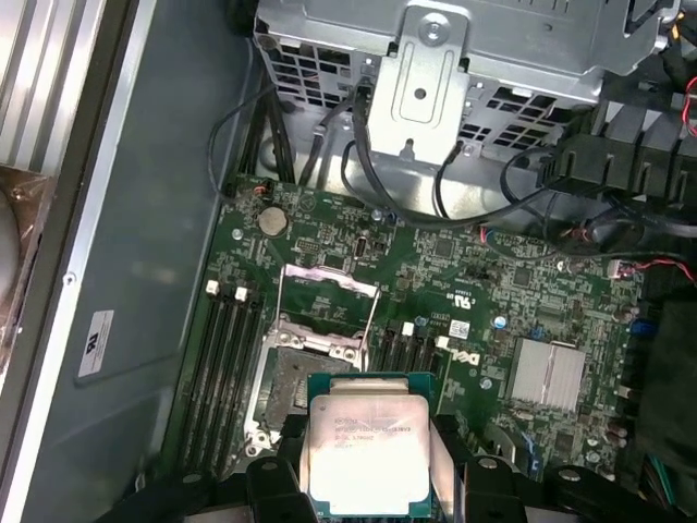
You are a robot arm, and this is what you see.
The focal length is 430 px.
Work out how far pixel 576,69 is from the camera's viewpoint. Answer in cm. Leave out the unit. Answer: 22.9
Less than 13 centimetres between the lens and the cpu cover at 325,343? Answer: nope
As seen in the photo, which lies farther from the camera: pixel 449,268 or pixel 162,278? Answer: pixel 449,268
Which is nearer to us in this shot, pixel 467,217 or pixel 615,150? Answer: pixel 615,150
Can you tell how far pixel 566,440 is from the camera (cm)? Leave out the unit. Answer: 29.6
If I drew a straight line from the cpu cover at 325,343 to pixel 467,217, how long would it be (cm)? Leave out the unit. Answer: 14.0
